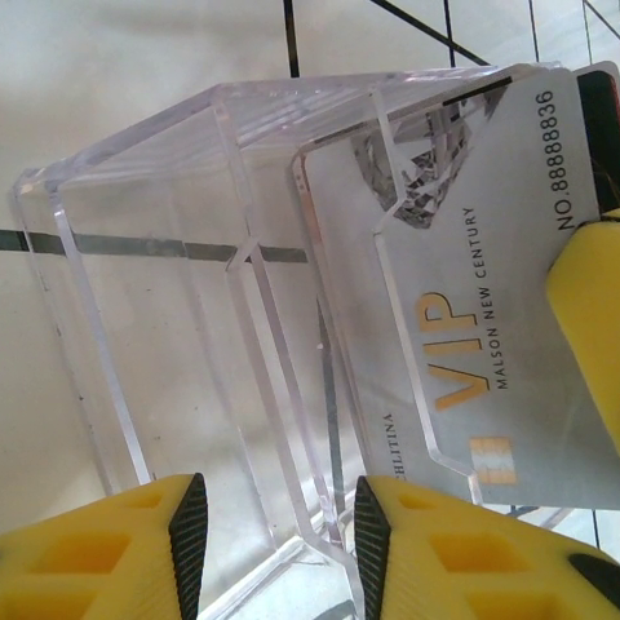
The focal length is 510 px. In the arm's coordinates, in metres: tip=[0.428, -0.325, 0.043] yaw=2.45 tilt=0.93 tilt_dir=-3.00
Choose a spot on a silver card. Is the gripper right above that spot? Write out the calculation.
Silver card: at (469, 257)
Spot straight below the gripper: (185, 479)
Offset right in the image ≈ 0.030 m
Offset up in the image ≈ 0.047 m
Image right, in the arm's axes = (cos(yaw), sin(yaw)) = (cos(2.45), sin(2.45)) = (-0.770, 0.638)
Image up, in the arm's axes = (-sin(yaw), cos(yaw)) = (-0.638, -0.770)
Move = offset right × image right + offset up × image up = 0.030 × (-0.770, 0.638) + 0.047 × (-0.638, -0.770) = (-0.053, -0.017) m
Target = tip + move = (0.428, -0.325) + (-0.053, -0.017) = (0.375, -0.342) m
Distance to move = √((-0.053)² + (-0.017)²) = 0.056 m
Lined up (within 0.02 m)? 0.056 ≥ 0.02, so no
